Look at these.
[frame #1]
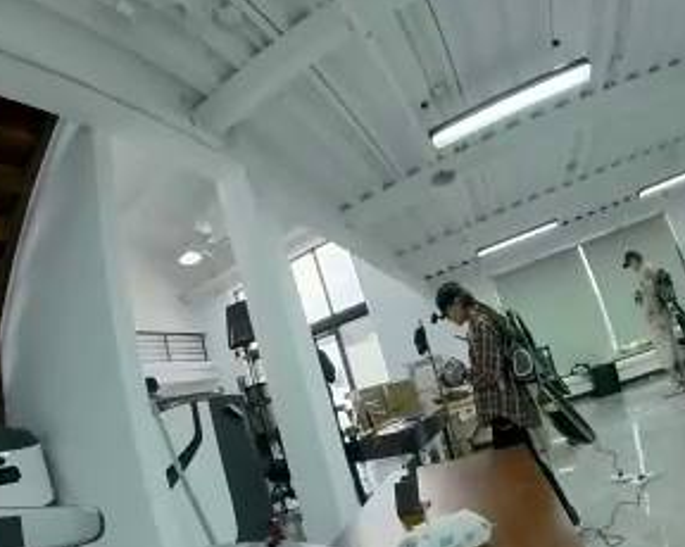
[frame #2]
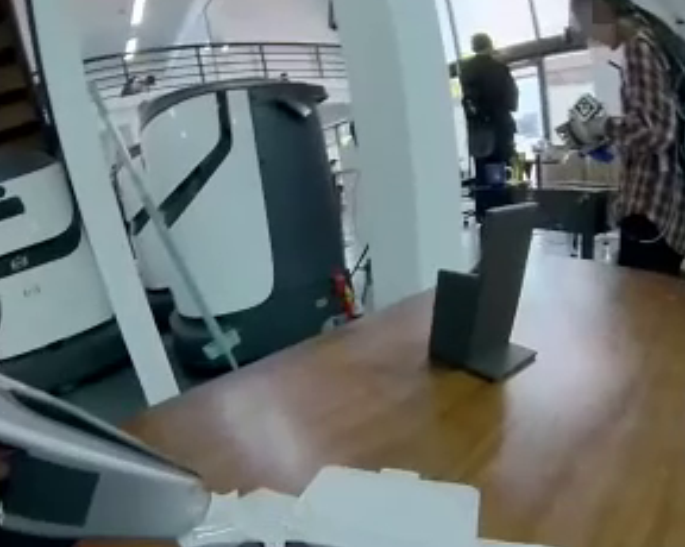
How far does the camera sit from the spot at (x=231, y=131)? 1.2 meters
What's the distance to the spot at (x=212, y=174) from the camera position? 1.2 meters
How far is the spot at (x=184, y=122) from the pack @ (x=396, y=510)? 1.3 meters
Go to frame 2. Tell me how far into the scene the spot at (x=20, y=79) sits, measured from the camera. 1.5 meters
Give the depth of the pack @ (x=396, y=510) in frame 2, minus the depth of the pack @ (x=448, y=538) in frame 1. -0.4 meters
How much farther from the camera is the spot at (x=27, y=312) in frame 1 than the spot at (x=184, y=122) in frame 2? 0.5 meters
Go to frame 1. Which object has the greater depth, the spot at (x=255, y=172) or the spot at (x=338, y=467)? the spot at (x=255, y=172)
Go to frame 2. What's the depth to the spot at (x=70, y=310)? 1.2 meters
